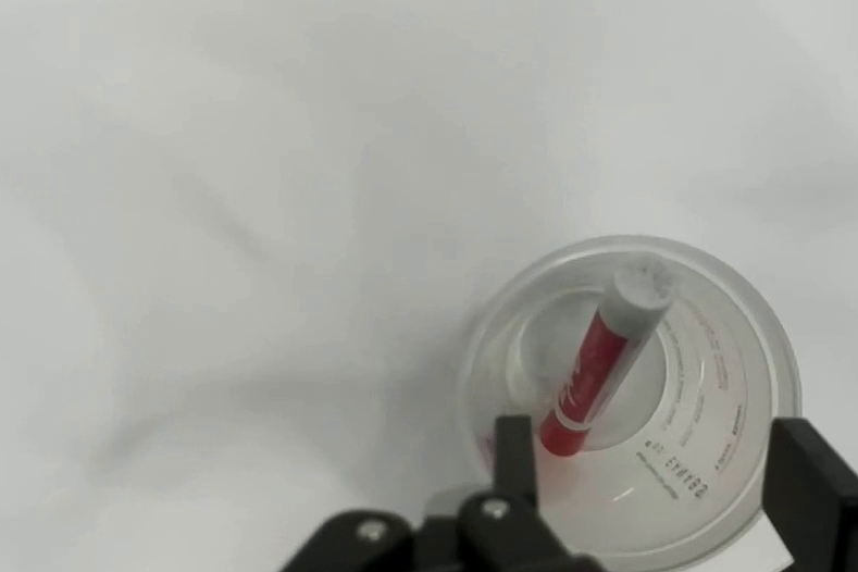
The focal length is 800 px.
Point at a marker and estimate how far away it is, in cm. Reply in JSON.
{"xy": [639, 295], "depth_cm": 21.0}
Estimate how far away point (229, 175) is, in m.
0.31
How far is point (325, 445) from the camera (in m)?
0.33
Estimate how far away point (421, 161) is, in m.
0.31
